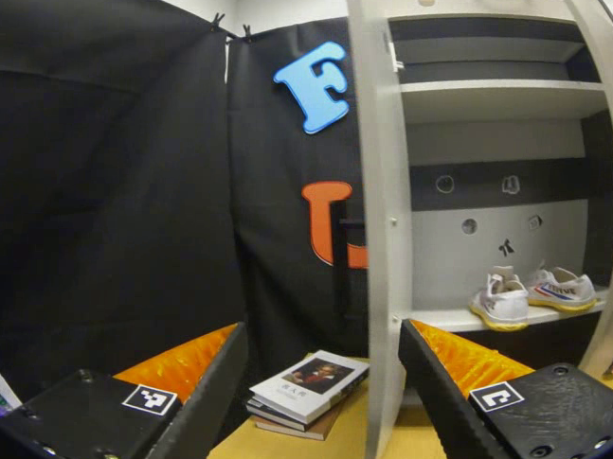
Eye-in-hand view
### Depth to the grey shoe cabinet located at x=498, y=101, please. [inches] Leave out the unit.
16.8

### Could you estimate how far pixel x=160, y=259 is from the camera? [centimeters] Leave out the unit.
80.7

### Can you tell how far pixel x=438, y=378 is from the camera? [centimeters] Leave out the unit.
9.1

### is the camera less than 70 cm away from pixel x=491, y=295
yes

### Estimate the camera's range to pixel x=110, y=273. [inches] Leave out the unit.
27.0

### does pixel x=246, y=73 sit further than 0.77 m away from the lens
yes

